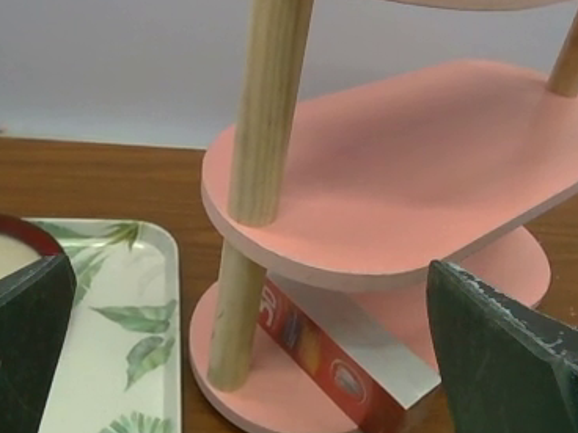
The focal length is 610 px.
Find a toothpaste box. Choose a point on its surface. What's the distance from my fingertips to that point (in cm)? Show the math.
Where the fingertips would meet: at (247, 274), depth ≈ 14.8 cm
Toothpaste box: at (357, 363), depth ≈ 42.2 cm
Ahead = object depth - fingertip depth = 42.2 - 14.8 = 27.4 cm
Right of the fingertips ≈ 6.0 cm
Down from the fingertips ≈ 10.7 cm
Total distance = √(ahead² + right² + down²) = √(27.4² + 6.0² + 10.7²) = 30.0 cm
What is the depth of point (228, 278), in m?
0.39
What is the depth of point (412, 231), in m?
0.37
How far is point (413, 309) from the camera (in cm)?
54.1
